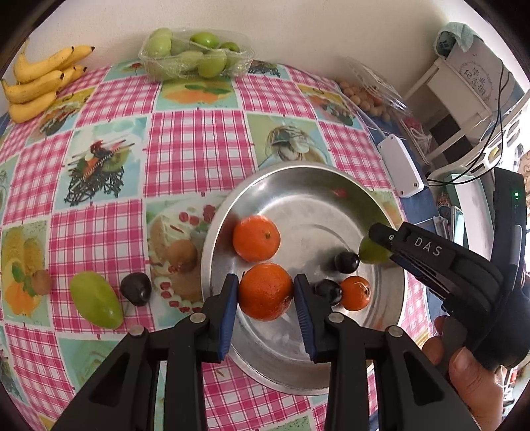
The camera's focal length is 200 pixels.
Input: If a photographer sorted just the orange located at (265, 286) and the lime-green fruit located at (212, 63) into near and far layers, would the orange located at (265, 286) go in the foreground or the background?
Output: the foreground
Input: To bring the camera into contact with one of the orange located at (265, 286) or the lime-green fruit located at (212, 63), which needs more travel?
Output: the lime-green fruit
